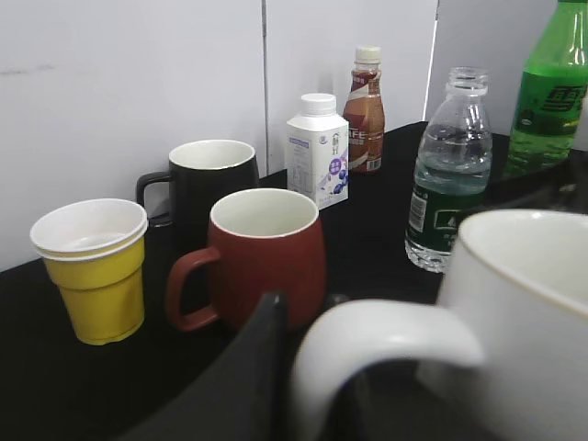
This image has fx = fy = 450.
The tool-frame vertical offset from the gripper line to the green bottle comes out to 1.1 inches up.
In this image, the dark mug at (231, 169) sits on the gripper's left.
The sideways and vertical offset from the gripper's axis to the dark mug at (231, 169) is 2.3 inches to the left and 1.4 inches down.
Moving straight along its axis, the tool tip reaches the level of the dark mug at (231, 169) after 11.1 inches.
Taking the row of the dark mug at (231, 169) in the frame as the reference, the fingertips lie below it.
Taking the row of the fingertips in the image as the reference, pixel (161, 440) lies below it.
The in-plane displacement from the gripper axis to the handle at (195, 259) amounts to 2.6 inches to the left and 2.4 inches down.
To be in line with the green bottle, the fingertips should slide 9.8 inches to the right.
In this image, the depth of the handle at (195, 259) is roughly 11.4 inches.
